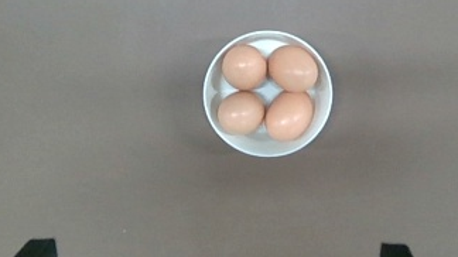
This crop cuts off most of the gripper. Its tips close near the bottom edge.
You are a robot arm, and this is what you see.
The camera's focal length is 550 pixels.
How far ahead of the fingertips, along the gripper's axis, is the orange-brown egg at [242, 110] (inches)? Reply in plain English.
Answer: Moving straight along its axis, the tool tip reaches the level of the orange-brown egg at [242, 110] after 13.5 inches.
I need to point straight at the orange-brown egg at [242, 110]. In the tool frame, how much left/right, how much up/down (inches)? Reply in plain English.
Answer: The alignment correction needed for the orange-brown egg at [242, 110] in the end effector's frame is 0.1 inches left and 1.2 inches down.
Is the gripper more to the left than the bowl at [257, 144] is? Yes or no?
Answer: Yes
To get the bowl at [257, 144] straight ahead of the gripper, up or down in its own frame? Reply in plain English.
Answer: In the gripper's frame, pointing straight at the bowl at [257, 144] requires the gripper to move down.
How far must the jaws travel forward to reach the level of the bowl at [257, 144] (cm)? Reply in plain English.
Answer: Counting only the direction the gripper points, the bowl at [257, 144] is ahead of the jaw tips by 35.3 centimetres.
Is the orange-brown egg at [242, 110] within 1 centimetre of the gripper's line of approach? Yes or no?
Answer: No
